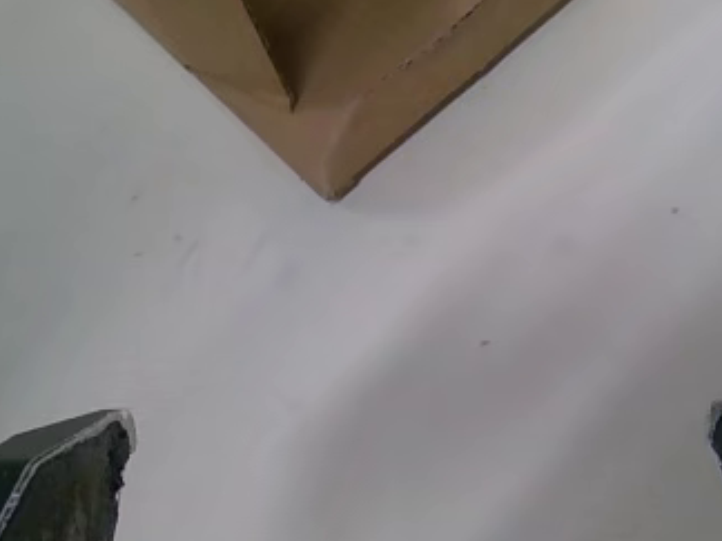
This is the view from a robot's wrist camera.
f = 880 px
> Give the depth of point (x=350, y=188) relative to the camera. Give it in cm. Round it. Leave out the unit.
18
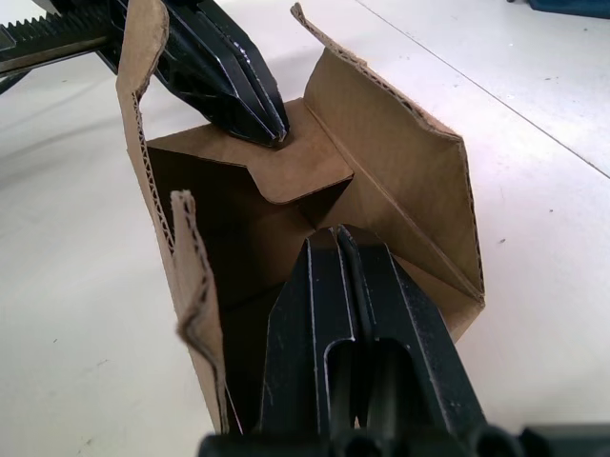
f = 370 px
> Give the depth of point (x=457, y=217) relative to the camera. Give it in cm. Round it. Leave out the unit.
9
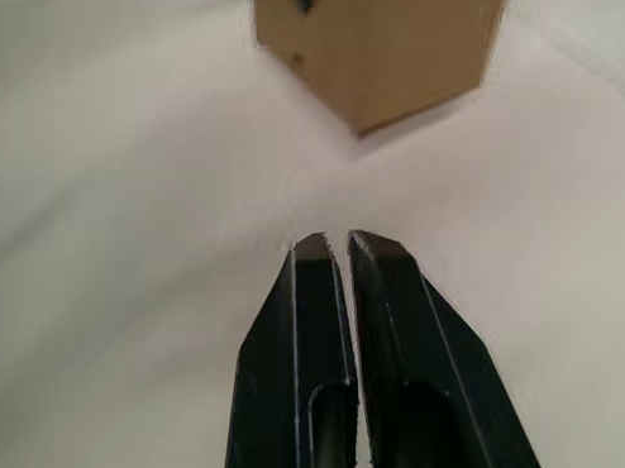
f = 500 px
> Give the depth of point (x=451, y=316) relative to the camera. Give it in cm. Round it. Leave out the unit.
7
